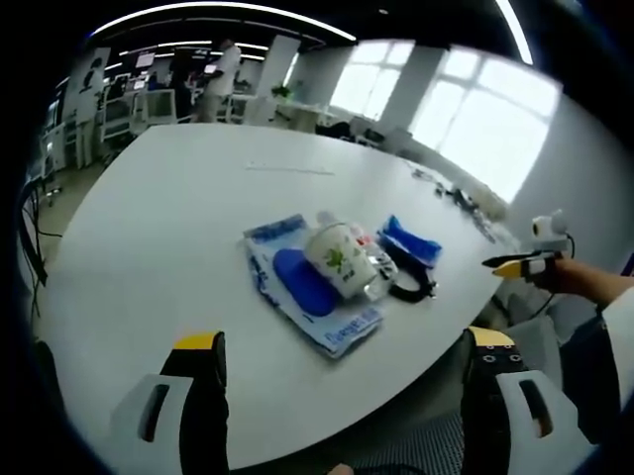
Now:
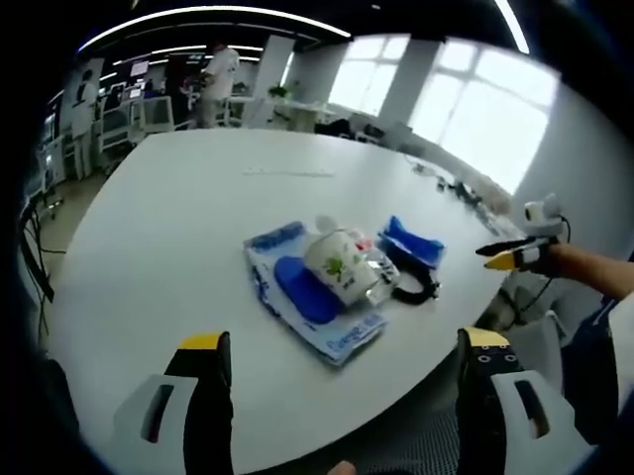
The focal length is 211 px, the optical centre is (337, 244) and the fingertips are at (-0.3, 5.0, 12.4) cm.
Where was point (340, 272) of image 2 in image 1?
[340, 264]
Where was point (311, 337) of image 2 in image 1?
[309, 329]
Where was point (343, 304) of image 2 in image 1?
[342, 296]
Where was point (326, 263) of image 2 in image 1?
[327, 254]
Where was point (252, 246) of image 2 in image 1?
[251, 237]
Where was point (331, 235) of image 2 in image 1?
[332, 227]
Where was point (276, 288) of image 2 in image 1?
[275, 279]
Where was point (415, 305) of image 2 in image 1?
[412, 302]
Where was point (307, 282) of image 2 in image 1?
[306, 274]
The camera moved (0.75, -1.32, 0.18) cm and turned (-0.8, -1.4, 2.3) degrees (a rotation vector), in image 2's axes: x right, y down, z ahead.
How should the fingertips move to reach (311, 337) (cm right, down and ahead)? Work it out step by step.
In image 1: (309, 329)
Lens distortion: too large to triangulate
Depth by eye ≈ 21.7 cm
Right of the camera ≈ -2.9 cm
Down from the camera ≈ 10.4 cm
From the fingertips = (right, down, depth) - fingertips = (-2.9, 10.4, 21.7) - (-0.3, 5.0, 12.4) = (-2.6, 5.4, 9.3) cm
Would closing now pinch that exact spot? no
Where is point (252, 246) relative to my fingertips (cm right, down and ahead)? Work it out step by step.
In image 1: (251, 237)
Lens distortion: small
Without the rotation = (251, 237) rotated by (0.8, 1.4, -2.3) degrees = (257, 237)
Shift in y = 237 - 246 = -9 px, too small to triangulate
Depth by eye ≈ 29.5 cm
Right of the camera ≈ -12.8 cm
Down from the camera ≈ 0.3 cm
From the fingertips = (right, down, depth) - fingertips = (-12.8, 0.3, 29.5) - (-0.3, 5.0, 12.4) = (-12.5, -4.7, 17.1) cm
Would closing now pinch that exact spot? no
